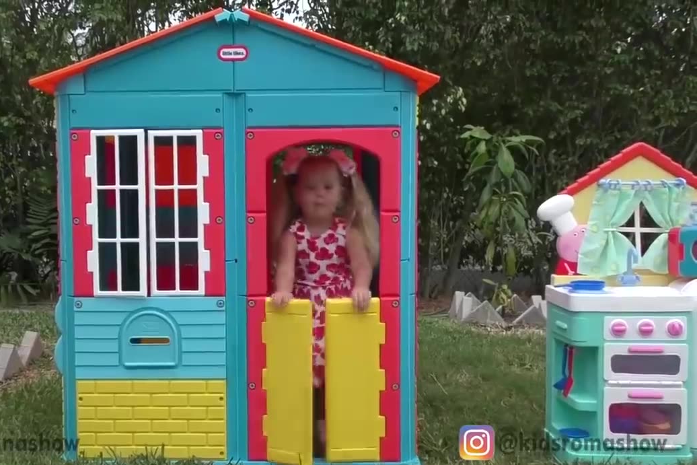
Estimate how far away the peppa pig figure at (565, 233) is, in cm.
349.4
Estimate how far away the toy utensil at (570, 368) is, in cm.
340.2
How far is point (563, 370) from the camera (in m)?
3.47
